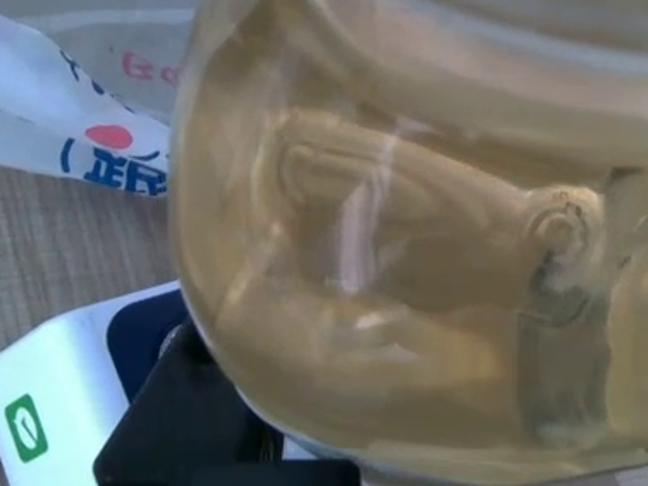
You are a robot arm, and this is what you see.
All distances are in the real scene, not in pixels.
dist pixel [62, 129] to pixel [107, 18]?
Somewhere around 9.4 cm.

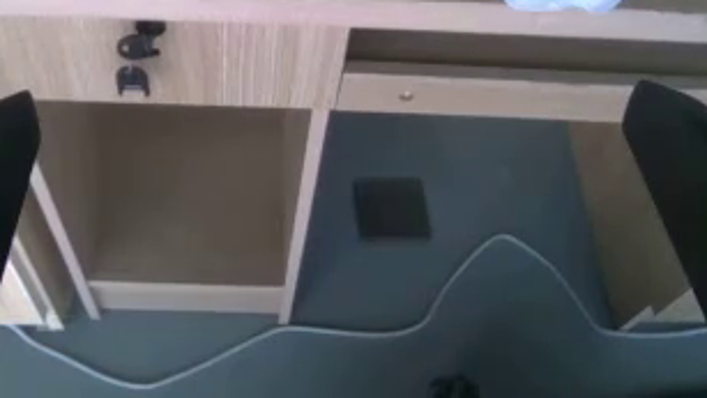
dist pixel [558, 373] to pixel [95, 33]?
Somewhere around 80.1 cm.

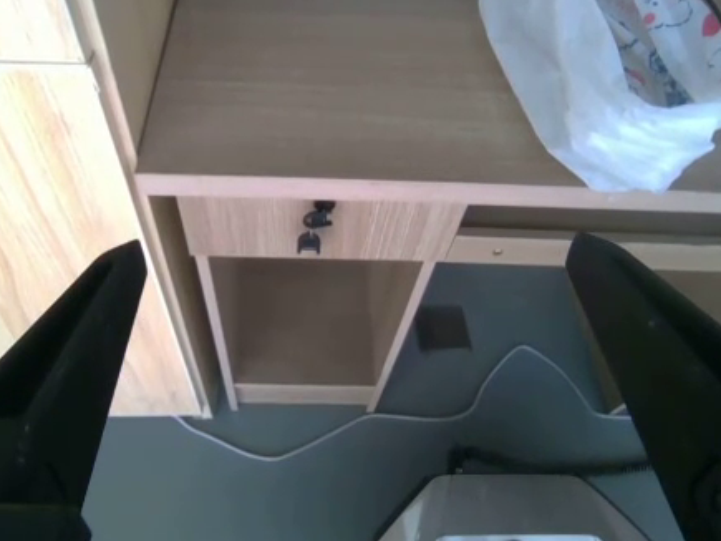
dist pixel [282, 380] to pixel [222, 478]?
Somewhere around 20.3 cm.

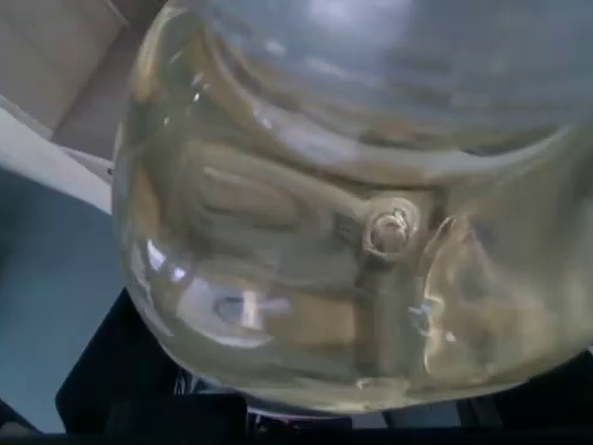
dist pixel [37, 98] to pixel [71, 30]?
Somewhere around 15.1 cm.

